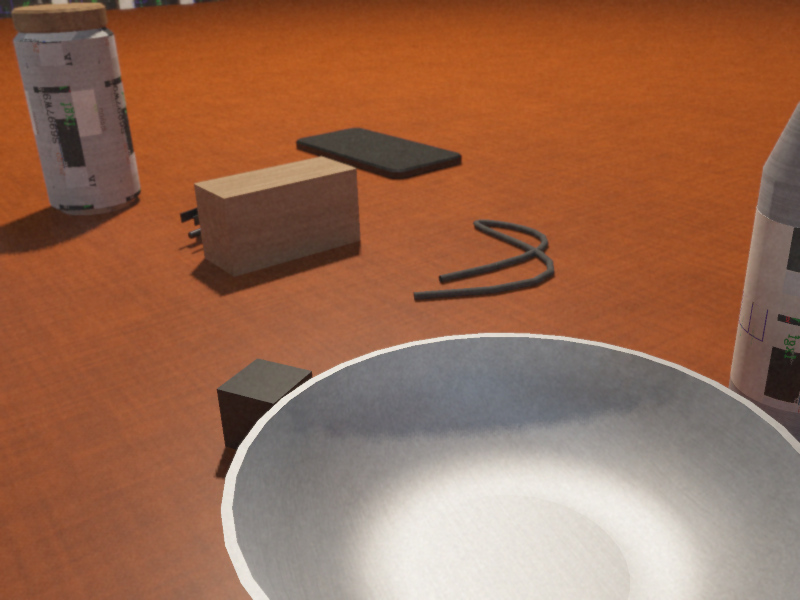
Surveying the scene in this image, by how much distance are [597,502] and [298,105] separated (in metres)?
0.77

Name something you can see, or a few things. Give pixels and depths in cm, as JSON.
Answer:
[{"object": "phone", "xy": [379, 152], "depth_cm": 70.4}, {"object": "block", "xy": [277, 214], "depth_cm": 48.2}]

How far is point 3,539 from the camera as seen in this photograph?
0.891 feet

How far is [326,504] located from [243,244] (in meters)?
0.24

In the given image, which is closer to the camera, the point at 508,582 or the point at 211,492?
the point at 508,582

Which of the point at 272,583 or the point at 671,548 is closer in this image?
the point at 272,583

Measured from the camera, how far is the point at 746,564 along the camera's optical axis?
0.23 meters

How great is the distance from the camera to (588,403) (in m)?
0.29

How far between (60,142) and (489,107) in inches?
19.49

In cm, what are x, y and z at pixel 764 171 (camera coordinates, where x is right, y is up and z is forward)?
(13.1, 4.6, 28.7)

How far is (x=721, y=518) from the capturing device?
0.25 m

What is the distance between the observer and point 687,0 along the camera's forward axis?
208.7 cm

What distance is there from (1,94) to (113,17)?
1.24m

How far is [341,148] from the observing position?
0.72 meters

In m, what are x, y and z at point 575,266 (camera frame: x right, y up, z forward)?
(0.104, 0.020, 0.474)

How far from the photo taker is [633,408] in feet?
0.94

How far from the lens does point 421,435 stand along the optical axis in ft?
0.96

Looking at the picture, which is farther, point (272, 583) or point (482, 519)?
point (482, 519)
